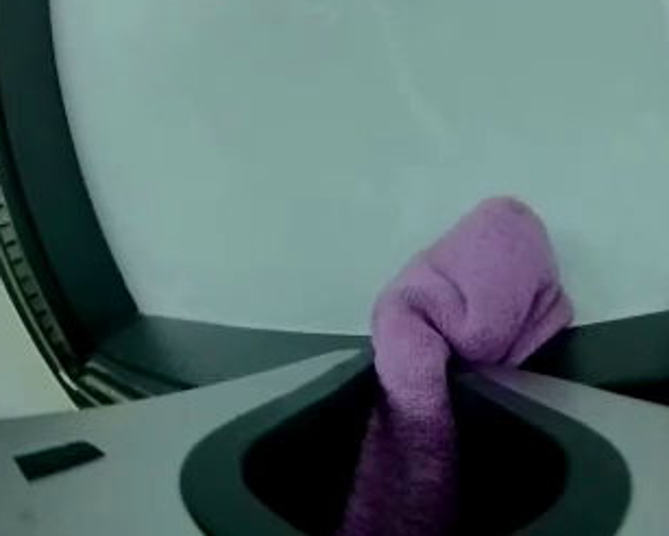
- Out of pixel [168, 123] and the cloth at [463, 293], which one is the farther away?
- It's pixel [168, 123].
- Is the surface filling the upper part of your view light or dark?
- It is a light, pale grey-green surface.
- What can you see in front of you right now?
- I see a bunched purple cloth by a dark-rimmed opening in a grey part, in front of a pale grey-green surface with a dark border.
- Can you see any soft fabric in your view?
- Yes, a purple cloth.
